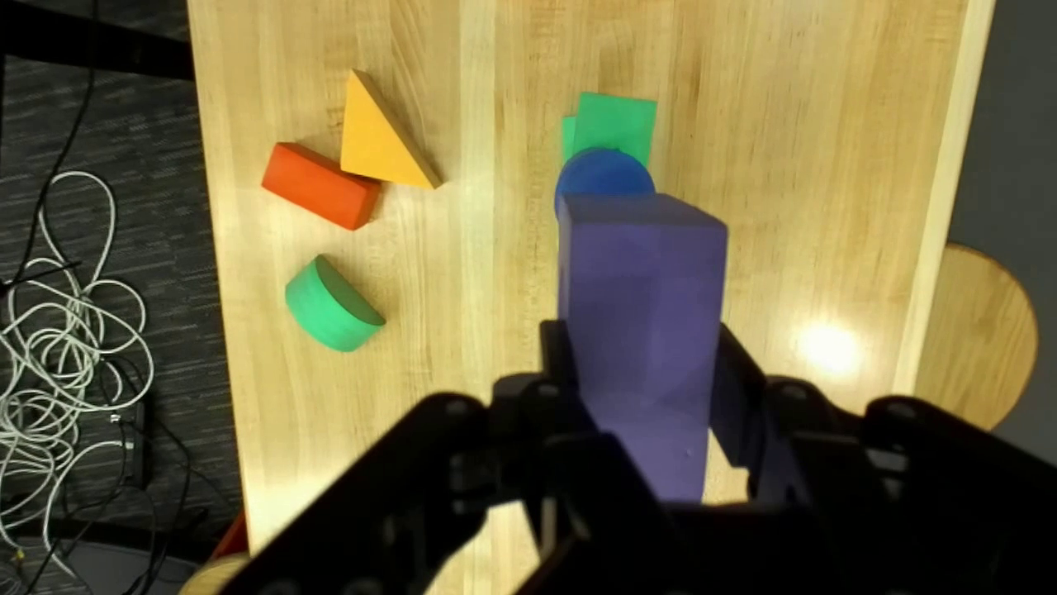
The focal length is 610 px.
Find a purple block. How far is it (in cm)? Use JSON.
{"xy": [648, 282], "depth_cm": 15.5}
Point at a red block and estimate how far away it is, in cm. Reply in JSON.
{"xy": [320, 186], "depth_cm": 45.3}
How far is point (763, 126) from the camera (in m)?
0.48
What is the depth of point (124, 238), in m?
1.34
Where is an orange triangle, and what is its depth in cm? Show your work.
Position in the image: (376, 140)
Endpoints: (340, 166), (401, 124)
Span in pixels = sqrt((401 - 340)^2 + (166 - 124)^2) = 74 px
True span: about 5.4 cm
Distance from the camera = focal length * true span / span in pixels = 610 * 5.4 / 74 = 44.5 cm
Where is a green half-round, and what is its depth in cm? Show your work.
Position in the image: (330, 307)
Endpoints: (296, 274), (363, 344)
Span in pixels = sqrt((363 - 296)^2 + (344 - 274)^2) = 97 px
True span: about 7.7 cm
Distance from the camera = focal length * true span / span in pixels = 610 * 7.7 / 97 = 48.4 cm
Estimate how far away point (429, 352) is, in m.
0.53
